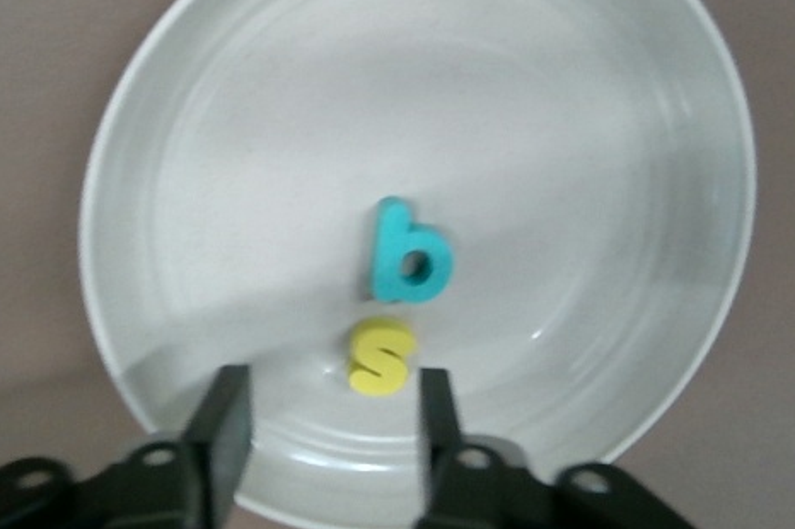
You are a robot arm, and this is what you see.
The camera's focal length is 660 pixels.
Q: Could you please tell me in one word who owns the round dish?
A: Unknown
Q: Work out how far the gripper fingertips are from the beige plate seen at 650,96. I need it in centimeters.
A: That's about 13.1 cm.
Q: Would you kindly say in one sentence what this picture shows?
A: The picture shows a teal letter "b" and a yellow letter "s" in a round, whitish dish, with a dark gripper at the bottom edge.
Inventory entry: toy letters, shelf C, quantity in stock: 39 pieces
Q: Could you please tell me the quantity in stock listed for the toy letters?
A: The listed quantity in stock is 39 pieces.
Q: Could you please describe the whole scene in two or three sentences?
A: A round, whitish dish sits on a brownish-grey surface, with a teal letter "b" and a yellow letter "s" lying inside it. Two dark gripper fingers reach in from the bottom edge of the photo. The view looks down on the dish and is slightly blurry.
